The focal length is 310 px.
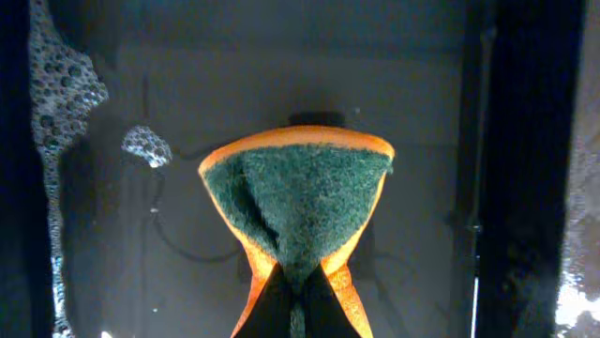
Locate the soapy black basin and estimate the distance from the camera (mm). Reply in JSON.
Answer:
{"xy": [282, 76], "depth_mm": 122}

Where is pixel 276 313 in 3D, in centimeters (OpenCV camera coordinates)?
(-0.5, 3.0, 6.4)

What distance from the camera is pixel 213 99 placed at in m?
0.12

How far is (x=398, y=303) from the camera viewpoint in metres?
0.13

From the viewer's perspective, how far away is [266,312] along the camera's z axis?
2.52 inches

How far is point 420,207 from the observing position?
0.417ft

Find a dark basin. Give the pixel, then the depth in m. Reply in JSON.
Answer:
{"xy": [422, 112], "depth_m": 0.123}

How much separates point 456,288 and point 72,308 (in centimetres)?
16.6

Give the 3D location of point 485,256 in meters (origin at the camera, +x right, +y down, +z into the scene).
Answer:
(0.076, 0.036, 0.124)

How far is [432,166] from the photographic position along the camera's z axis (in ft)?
0.41

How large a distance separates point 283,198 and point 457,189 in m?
0.08

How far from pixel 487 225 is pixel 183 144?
5.06 inches

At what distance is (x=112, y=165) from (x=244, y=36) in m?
0.08

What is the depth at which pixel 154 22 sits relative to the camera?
120 mm

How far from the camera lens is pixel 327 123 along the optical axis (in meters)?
0.12

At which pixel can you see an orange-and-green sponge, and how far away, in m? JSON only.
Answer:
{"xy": [300, 192], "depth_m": 0.089}

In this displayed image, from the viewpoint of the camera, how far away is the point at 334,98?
0.12 m
